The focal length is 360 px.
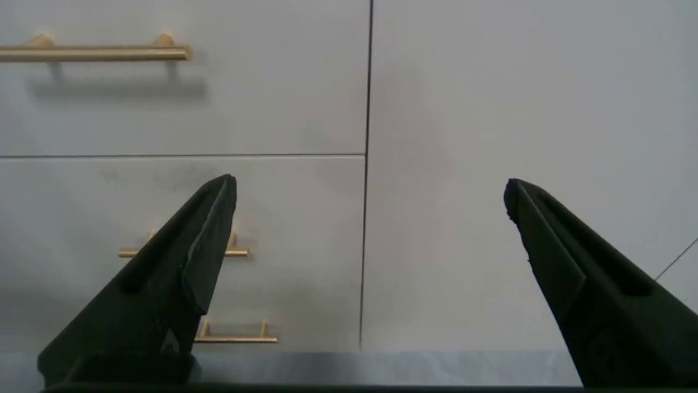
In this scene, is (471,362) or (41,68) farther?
(471,362)

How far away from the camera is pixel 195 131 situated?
0.296m

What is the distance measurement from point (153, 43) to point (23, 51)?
3.03 inches

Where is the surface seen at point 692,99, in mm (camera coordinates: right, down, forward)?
(270, -75, 277)

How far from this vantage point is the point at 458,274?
1.542 ft

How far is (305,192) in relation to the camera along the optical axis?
34.8 cm

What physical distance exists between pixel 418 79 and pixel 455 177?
0.370ft

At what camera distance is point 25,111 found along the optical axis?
27.9cm

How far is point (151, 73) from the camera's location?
0.259 meters

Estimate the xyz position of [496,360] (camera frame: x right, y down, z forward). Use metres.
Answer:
(0.282, 0.313, 0.670)

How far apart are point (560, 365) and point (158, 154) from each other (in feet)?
2.468

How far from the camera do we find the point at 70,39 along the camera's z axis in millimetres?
241

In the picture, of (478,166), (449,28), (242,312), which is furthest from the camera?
(242,312)

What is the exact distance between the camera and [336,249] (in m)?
0.418

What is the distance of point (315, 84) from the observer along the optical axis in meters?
0.267

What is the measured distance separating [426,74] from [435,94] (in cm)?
1.9

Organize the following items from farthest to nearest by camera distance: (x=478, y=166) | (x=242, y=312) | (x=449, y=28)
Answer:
(x=242, y=312) > (x=478, y=166) > (x=449, y=28)

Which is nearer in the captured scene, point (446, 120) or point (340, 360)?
point (446, 120)

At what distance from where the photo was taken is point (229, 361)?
68.7cm

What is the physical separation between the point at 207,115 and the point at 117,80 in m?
0.066

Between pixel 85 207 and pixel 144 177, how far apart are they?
87mm

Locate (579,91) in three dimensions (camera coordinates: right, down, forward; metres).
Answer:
(0.178, -0.080, 0.271)

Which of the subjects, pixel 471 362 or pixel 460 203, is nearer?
pixel 460 203
